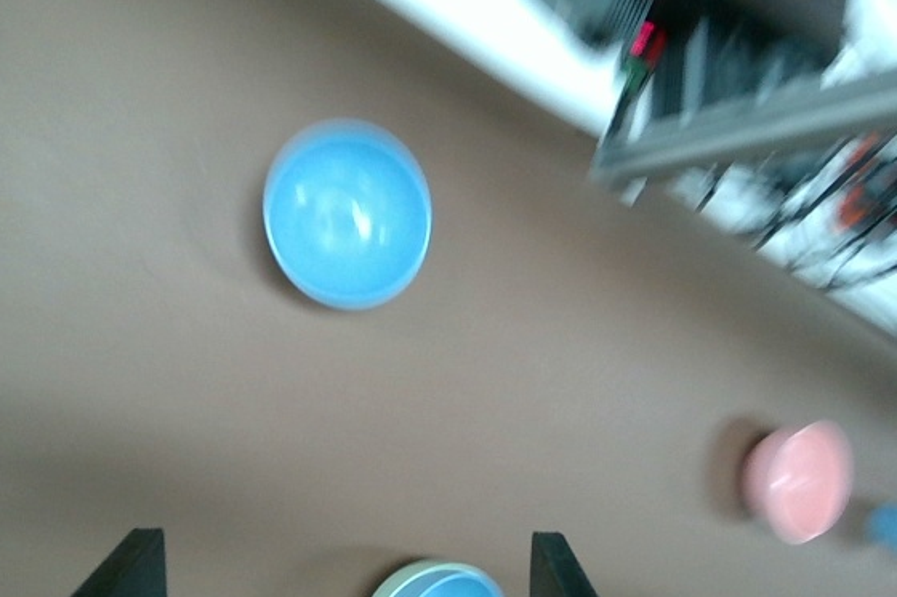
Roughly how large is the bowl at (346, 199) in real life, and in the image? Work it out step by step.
Actual size ≈ 16.3 cm
Edges: (347, 120), (347, 308)
Size in the image = 308 - 120 = 188 px
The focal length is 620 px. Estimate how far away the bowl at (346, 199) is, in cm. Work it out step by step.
Distance = focal length · actual size / size in the image = 620 · 16.3 / 188 = 53.8 cm
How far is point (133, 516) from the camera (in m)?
0.467
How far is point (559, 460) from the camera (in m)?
0.641
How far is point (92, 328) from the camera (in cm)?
45.2
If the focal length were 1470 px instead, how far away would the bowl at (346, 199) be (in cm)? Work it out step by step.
Distance = focal length · actual size / size in the image = 1470 · 16.3 / 188 = 127.5 cm
